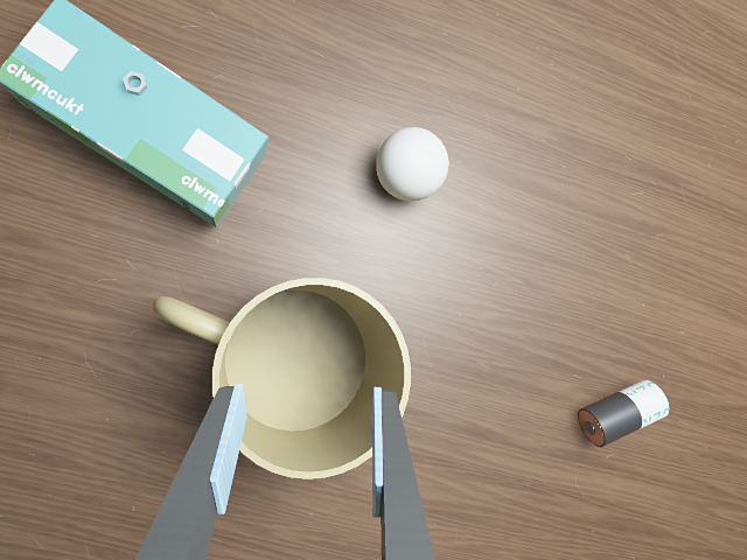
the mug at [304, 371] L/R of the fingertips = left
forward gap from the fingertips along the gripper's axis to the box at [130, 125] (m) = 0.186
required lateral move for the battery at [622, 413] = right
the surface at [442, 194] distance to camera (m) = 0.354
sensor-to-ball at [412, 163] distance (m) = 0.307
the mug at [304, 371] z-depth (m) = 0.326
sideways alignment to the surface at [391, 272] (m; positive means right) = +0.028
